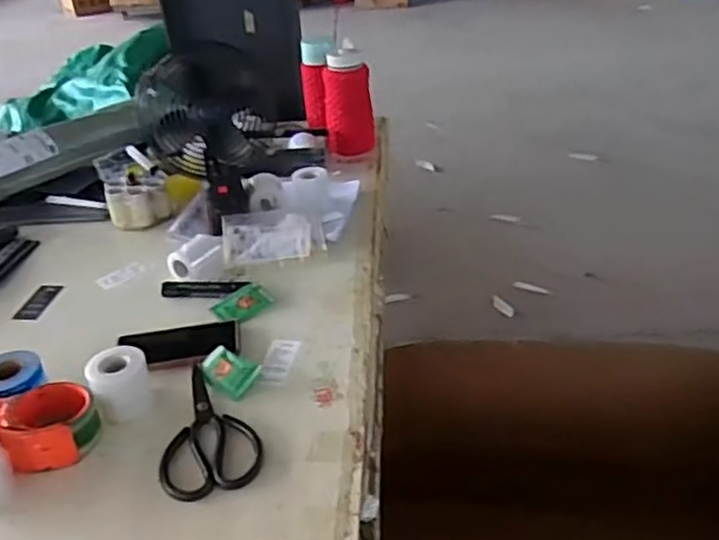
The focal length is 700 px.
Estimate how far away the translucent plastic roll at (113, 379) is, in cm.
83.2
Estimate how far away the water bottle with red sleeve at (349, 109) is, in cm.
146.8
